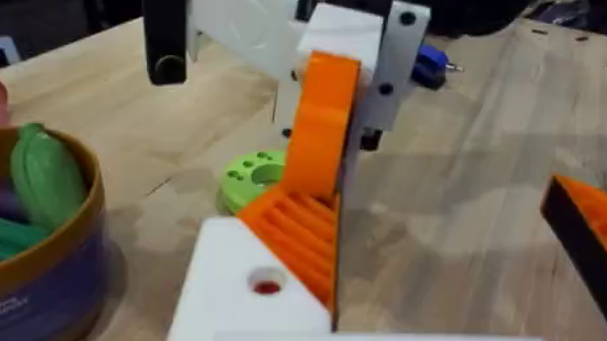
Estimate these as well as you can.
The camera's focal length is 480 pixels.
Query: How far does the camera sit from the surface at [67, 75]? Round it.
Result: Approximately 60cm.
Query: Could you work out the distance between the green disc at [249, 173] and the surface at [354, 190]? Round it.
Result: Close to 10cm.
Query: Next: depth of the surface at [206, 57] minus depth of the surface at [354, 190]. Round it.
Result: 22cm farther.
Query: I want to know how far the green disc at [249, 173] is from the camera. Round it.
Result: The green disc at [249, 173] sits about 43cm away.
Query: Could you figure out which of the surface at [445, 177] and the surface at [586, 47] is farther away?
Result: Looks like the surface at [586, 47].
